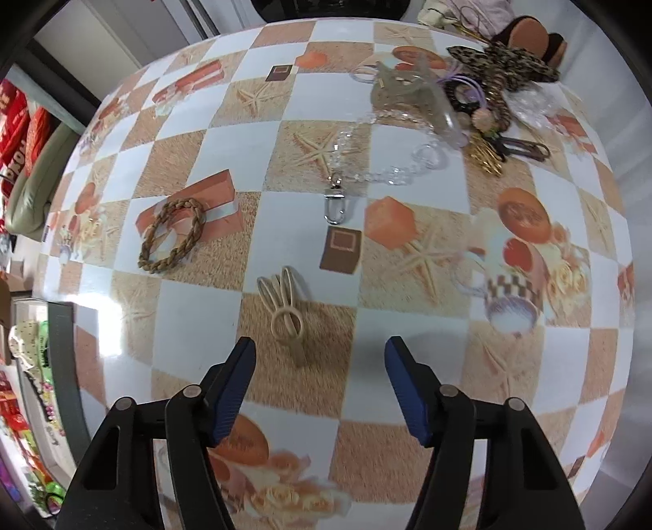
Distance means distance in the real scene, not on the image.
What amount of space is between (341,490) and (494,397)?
112 mm

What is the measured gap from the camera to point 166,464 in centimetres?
12.9

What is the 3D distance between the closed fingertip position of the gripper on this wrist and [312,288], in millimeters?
33

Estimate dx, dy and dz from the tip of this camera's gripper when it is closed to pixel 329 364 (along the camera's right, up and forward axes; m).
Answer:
(0.004, -0.010, 0.001)

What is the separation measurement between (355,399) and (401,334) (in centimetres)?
4.4

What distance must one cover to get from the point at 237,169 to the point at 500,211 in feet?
0.595

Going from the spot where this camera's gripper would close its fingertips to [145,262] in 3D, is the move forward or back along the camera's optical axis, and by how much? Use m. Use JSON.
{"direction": "forward", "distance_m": 0.021}

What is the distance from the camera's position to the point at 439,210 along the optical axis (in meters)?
0.136

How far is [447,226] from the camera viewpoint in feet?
0.439

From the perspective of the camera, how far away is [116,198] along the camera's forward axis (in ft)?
0.571

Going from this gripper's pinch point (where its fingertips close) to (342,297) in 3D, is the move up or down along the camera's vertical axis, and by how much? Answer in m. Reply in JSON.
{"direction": "up", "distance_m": 0.026}

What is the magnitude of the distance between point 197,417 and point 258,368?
7.2 cm

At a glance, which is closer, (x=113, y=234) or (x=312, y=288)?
(x=312, y=288)

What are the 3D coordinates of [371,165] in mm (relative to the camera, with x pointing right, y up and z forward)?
(33, 71, 145)

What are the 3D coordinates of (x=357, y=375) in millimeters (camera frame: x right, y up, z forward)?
(21, -52, 128)

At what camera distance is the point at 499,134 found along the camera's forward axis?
5.18 inches

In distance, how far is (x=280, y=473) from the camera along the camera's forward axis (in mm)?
122

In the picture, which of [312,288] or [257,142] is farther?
[257,142]

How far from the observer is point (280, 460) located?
0.405ft

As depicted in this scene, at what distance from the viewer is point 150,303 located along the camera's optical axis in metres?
0.150

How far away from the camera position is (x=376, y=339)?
129 mm

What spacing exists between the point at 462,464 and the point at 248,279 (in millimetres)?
135

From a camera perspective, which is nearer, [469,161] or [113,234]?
[469,161]

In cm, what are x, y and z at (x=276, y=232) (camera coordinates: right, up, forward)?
(-2.5, 2.7, 14.5)

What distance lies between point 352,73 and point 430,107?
7.7 centimetres
